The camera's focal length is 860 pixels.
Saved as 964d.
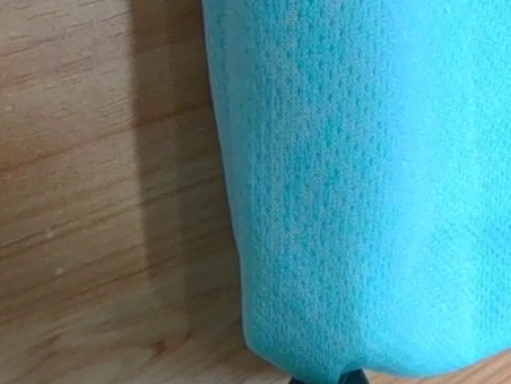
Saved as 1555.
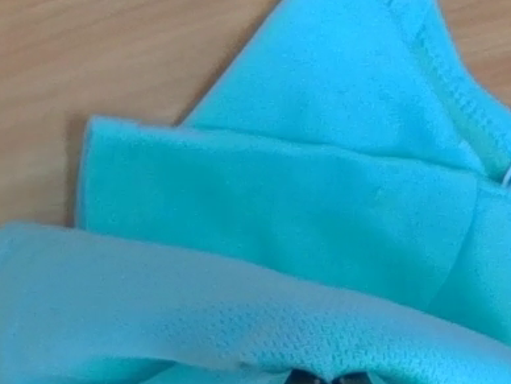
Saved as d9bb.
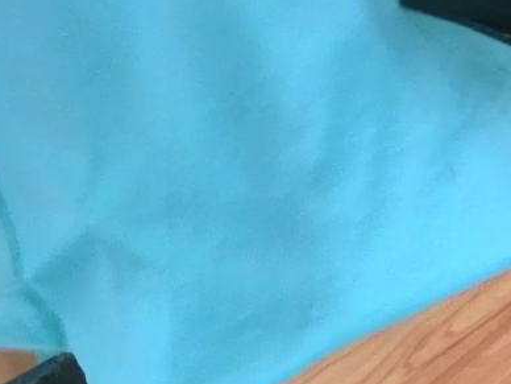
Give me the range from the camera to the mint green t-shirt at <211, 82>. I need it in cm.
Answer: 28.8 centimeters
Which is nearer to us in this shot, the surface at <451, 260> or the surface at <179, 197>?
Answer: The surface at <179, 197>
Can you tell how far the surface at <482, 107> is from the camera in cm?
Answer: 32.8 centimeters
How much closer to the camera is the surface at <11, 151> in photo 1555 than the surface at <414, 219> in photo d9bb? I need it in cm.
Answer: 4.9 centimeters
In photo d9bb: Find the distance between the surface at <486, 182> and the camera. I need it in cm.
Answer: 33.3 centimeters
